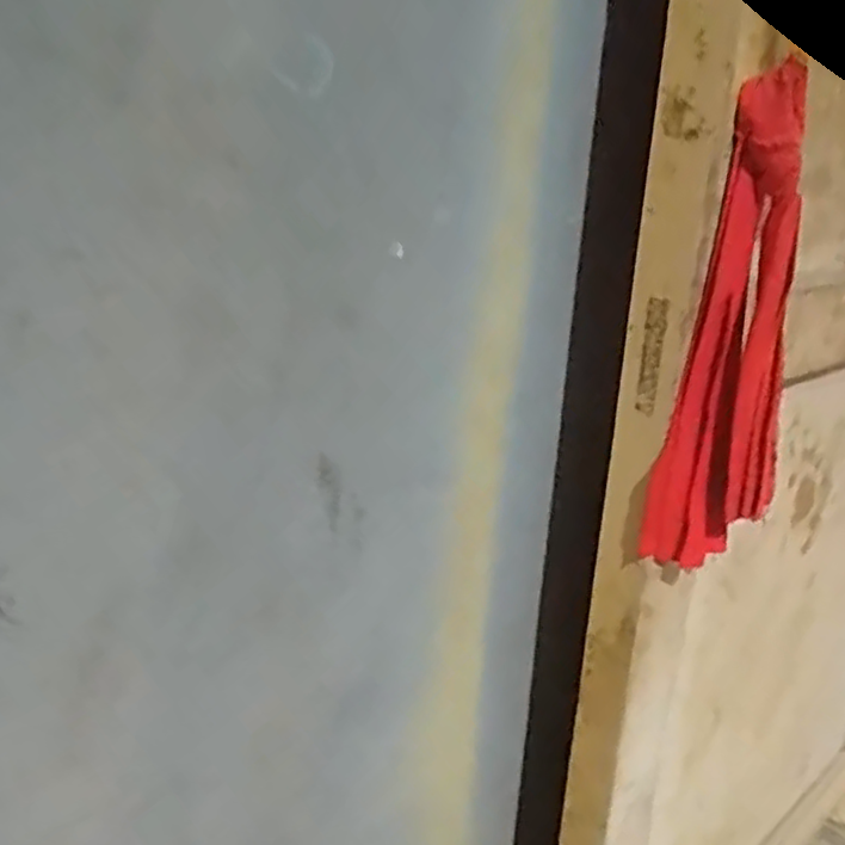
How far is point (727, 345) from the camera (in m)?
0.506
